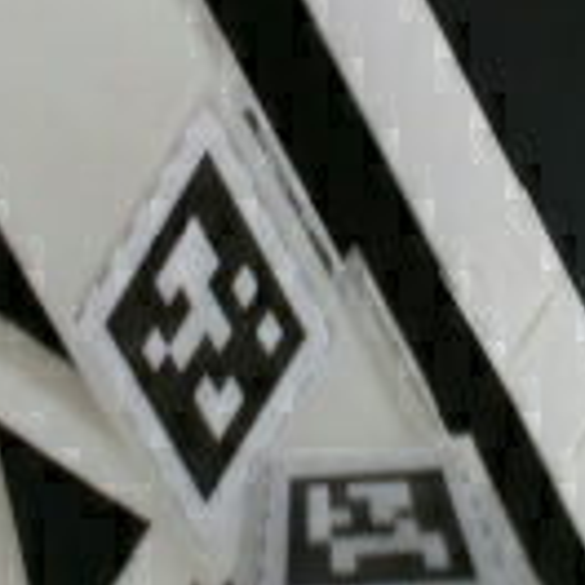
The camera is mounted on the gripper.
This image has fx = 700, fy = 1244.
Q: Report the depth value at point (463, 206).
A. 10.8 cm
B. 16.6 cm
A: B.
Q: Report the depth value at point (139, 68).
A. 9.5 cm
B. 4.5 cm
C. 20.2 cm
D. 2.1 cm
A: A.
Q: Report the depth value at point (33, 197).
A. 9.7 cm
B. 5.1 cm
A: A.
